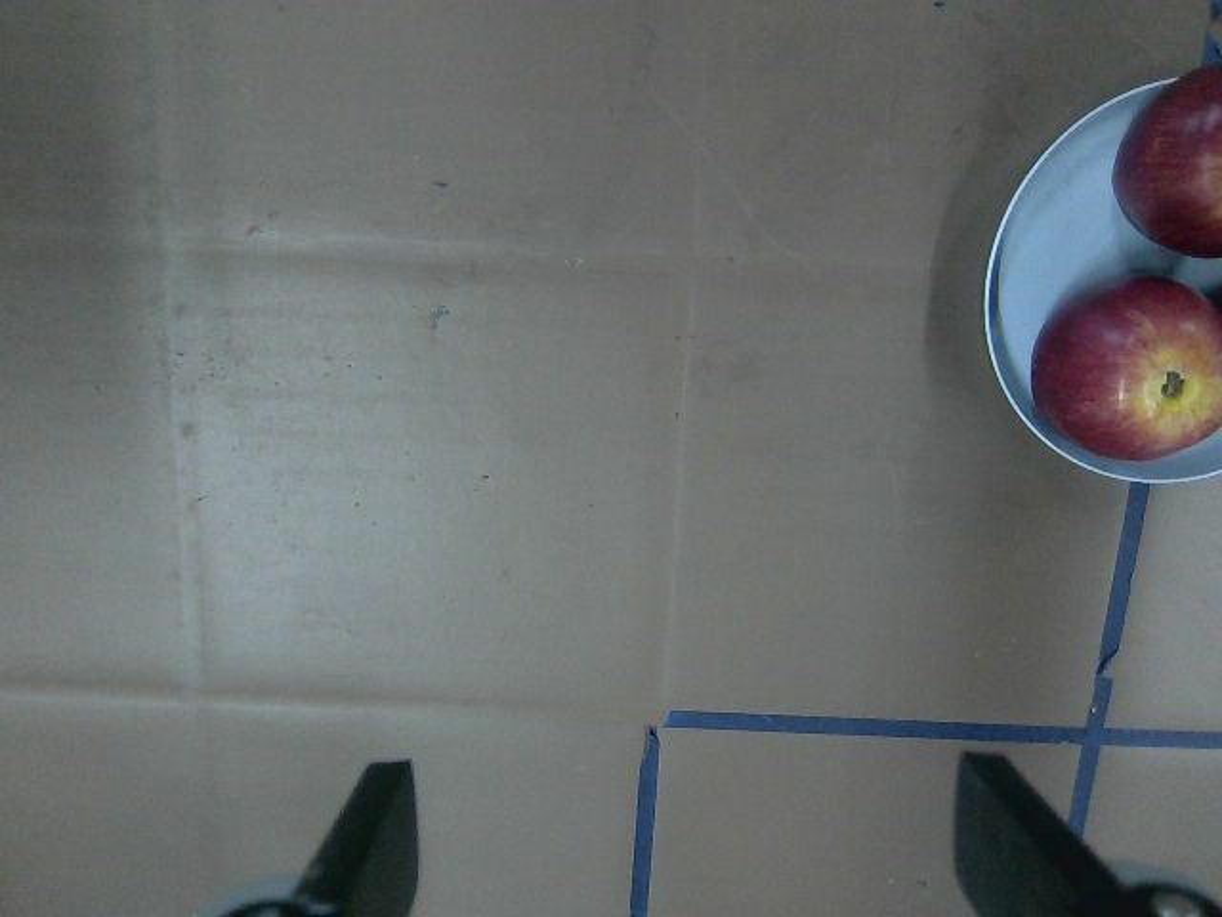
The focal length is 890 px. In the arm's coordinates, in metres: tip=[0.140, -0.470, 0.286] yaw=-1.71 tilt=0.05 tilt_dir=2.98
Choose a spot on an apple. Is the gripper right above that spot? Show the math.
Apple: at (1127, 363)
Spot straight below the gripper: (644, 488)
Offset right in the image ≈ 0.196 m
Offset up in the image ≈ 0.061 m
Image right, in the arm's axes = (cos(yaw), sin(yaw)) = (cos(-1.71), sin(-1.71)) = (-0.139, -0.990)
Image up, in the arm's axes = (-sin(yaw), cos(yaw)) = (0.990, -0.139)
Move = offset right · image right + offset up · image up = 0.196 · (-0.139, -0.990) + 0.061 · (0.990, -0.139) = (0.033, -0.203) m
Target = tip + move = (0.140, -0.470) + (0.033, -0.203) = (0.173, -0.673) m
Distance to move = √(0.033² + (-0.203)²) = 0.206 m
Lined up (within 0.02 m)? 0.206 ≥ 0.02, so no
